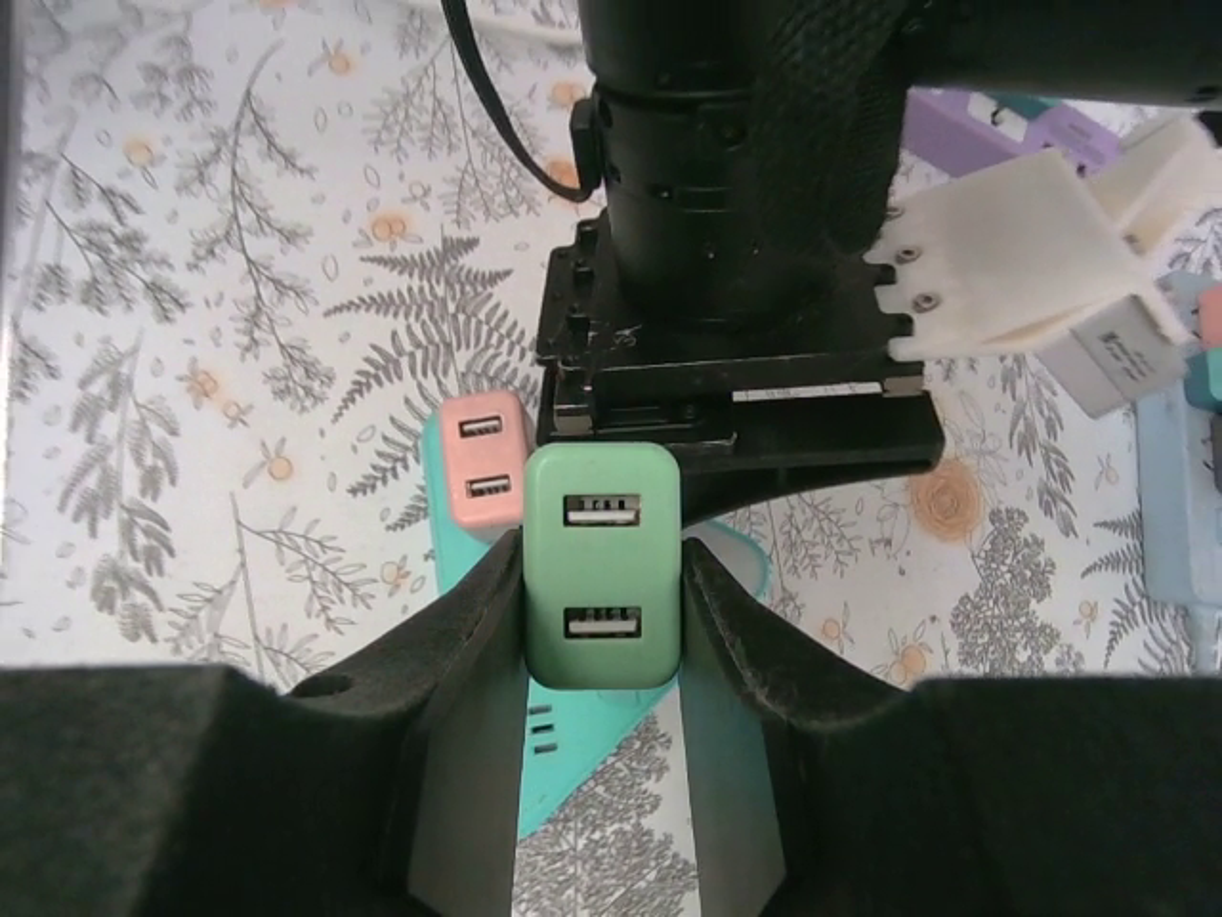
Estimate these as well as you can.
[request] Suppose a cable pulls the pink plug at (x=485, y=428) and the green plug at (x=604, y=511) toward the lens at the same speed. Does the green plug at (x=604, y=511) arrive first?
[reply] yes
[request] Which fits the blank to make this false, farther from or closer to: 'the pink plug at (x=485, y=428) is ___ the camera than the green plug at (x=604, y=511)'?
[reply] closer to
